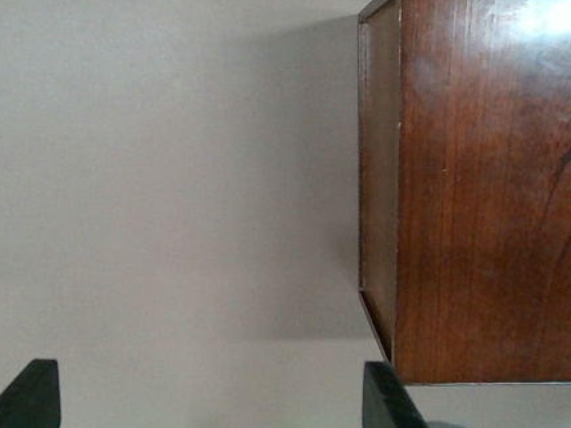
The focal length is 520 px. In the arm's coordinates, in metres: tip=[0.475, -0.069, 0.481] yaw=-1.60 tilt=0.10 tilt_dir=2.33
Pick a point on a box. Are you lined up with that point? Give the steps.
Box: pixel (518, 174)
Where the gripper would land: (262, 180)
Offset right in the image ≈ 0.215 m
Offset up in the image ≈ 0.032 m
Image right, in the arm's axes = (cos(yaw), sin(yaw)) = (cos(-1.60), sin(-1.60)) = (-0.029, -1.000)
Image up, in the arm's axes = (-sin(yaw), cos(yaw)) = (1.000, -0.029)
Move = offset right · image right + offset up · image up = 0.215 · (-0.029, -1.000) + 0.032 · (1.000, -0.029) = (0.026, -0.216) m
New position = tip + move = (0.475, -0.069) + (0.026, -0.216) = (0.501, -0.285) m
Length of the move = √(0.026² + (-0.216)²) = 0.218 m
Lined up (within 0.02 m)? 0.218 ≥ 0.02, so no
